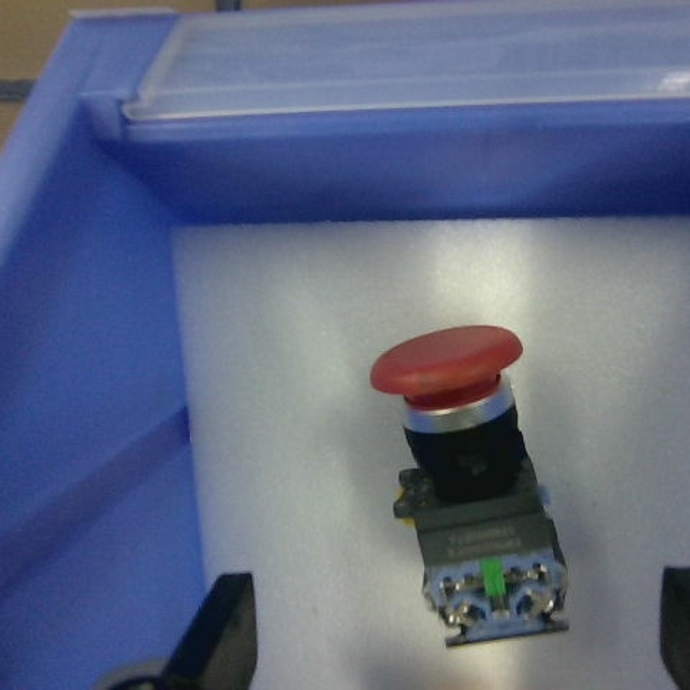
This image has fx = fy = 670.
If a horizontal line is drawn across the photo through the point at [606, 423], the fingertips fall below it.
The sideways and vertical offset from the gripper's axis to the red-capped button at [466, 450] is 0.4 cm to the right and 2.8 cm up.
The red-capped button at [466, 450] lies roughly 3.4 cm from the fingertips.
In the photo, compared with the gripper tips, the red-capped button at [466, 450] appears higher.
